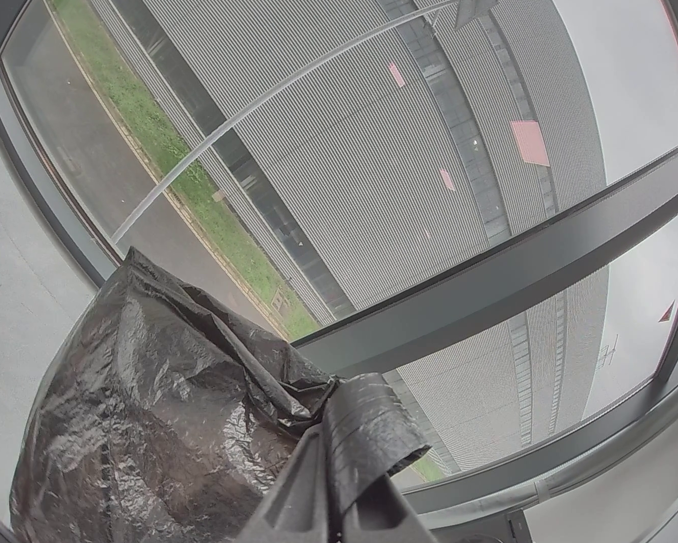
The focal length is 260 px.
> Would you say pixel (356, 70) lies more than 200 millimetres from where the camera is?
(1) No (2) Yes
(2) Yes
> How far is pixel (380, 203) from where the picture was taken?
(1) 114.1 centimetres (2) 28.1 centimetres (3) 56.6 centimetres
(3) 56.6 centimetres
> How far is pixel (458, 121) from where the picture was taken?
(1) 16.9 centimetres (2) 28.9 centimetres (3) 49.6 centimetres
(3) 49.6 centimetres
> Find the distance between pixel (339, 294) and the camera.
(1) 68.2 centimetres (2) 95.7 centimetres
(1) 68.2 centimetres
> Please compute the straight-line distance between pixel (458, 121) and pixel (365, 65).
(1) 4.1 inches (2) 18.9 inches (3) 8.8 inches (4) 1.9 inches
(3) 8.8 inches
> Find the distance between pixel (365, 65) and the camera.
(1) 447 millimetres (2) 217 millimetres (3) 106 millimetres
(1) 447 millimetres
